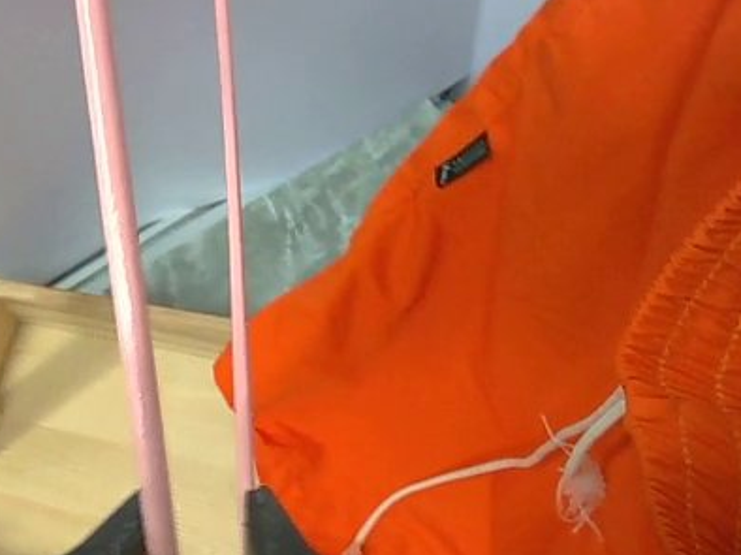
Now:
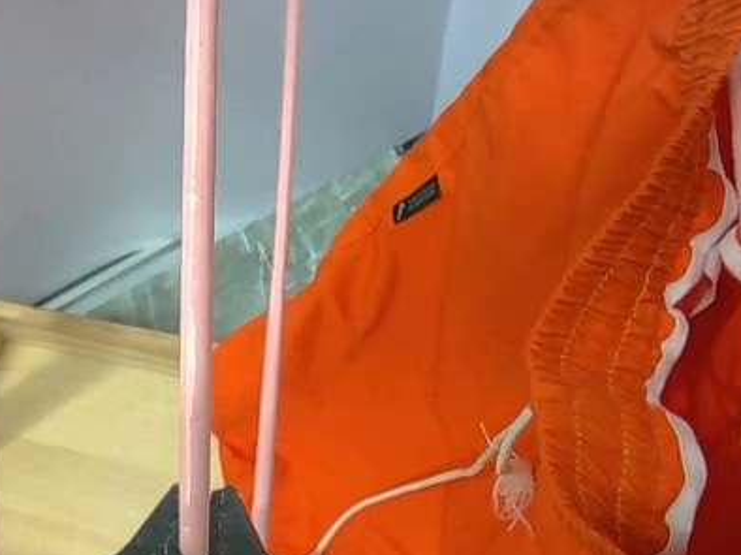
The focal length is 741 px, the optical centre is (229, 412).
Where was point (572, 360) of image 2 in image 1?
[673, 364]
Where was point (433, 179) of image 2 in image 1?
[482, 137]
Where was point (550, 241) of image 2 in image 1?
[626, 209]
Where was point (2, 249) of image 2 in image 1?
[12, 226]
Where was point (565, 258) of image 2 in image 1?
[644, 229]
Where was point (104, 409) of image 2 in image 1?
[126, 393]
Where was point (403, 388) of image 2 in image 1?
[447, 367]
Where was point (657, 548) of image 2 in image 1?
out of view
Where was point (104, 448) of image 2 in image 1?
[127, 435]
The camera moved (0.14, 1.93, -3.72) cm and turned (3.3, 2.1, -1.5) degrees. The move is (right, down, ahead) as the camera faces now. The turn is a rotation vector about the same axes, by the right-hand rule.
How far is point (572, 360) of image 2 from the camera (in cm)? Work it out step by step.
Match in image 1: (673, 364)
Lens distortion: small
With the camera's turn undone = (673, 364) rotated by (-3.3, -2.1, 1.5) degrees = (637, 418)
Shift in x = 637 − 572 = 65 px
Pixels from centre = 637 − 229 = 408 px
Depth = (focal length × move right − pixels from centre × move ahead) ÷ shift = (741 × 0.14 − 408 × (-3.72)) ÷ 65 = (103.74 − (-1517.76)) ÷ 65 = 1621.5 ÷ 65 = 24.9 cm
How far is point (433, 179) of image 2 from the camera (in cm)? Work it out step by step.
Match in image 1: (482, 137)
Lens distortion: small
With the camera's turn undone = (482, 137) rotated by (-3.3, -2.1, 1.5) degrees = (454, 194)
Shift in x = 454 − 433 = 21 px
Pixels from centre = 454 − 229 = 225 px
Depth = (focal length × move right − pixels from centre × move ahead) ÷ shift = (741 × 0.14 − 225 × (-3.72)) ÷ 21 = (103.74 − (-837)) ÷ 21 = 940.74 ÷ 21 = 44.8 cm
